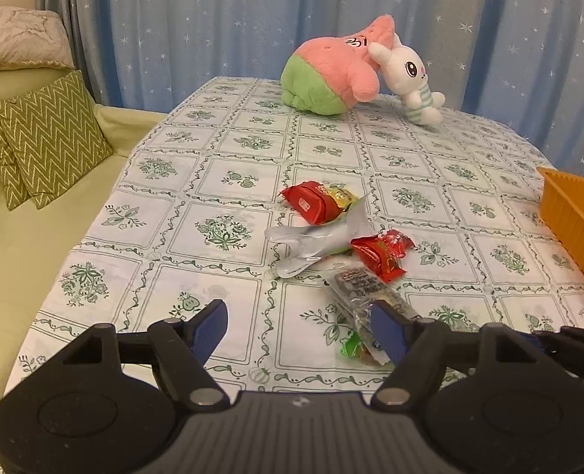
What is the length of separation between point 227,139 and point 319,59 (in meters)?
0.199

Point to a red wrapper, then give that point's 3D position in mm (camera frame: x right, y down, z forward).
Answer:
[380,250], at (71, 11, 252)

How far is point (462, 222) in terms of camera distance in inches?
12.77

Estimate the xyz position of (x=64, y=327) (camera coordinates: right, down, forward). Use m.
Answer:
(-0.167, 0.067, 0.183)

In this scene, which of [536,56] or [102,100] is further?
[102,100]

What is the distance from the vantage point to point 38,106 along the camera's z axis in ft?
2.275

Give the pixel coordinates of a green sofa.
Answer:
(19, 231)

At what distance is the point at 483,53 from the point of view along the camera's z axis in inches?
25.15

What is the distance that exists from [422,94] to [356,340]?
1.587 ft

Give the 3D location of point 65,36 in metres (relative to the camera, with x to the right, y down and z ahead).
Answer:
(-0.849, -0.730, 0.778)

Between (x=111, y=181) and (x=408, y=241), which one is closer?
(x=408, y=241)

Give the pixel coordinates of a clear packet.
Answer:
(362, 289)

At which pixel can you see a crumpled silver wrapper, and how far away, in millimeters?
(313, 238), 252 millimeters

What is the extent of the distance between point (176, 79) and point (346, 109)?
0.737 metres

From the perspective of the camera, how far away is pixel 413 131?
0.508 meters

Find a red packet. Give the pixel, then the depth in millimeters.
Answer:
(313, 202), 293 millimeters

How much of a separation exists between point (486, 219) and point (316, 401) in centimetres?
36.1

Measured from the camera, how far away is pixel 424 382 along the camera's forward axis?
64 millimetres

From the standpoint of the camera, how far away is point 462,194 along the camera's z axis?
365 mm

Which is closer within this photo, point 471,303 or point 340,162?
point 471,303

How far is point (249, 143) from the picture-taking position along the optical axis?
0.401 metres

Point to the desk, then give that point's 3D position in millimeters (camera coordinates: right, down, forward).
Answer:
(232, 180), at (-65, -61, 340)

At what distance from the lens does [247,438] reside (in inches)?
1.95
